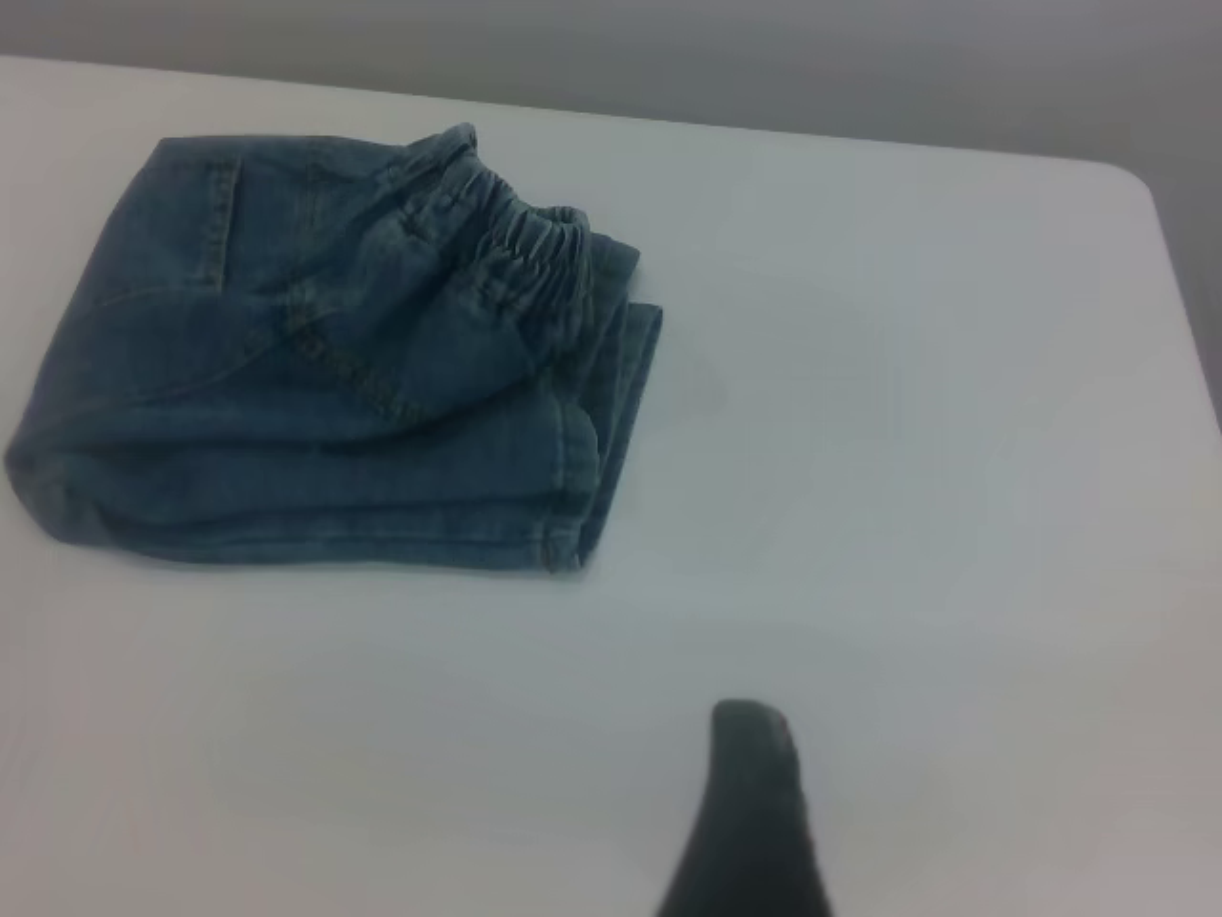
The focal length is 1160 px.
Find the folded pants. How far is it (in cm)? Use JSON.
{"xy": [308, 383], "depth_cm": 52.6}
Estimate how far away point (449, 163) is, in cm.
52.3
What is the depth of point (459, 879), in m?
0.434
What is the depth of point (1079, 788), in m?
0.475
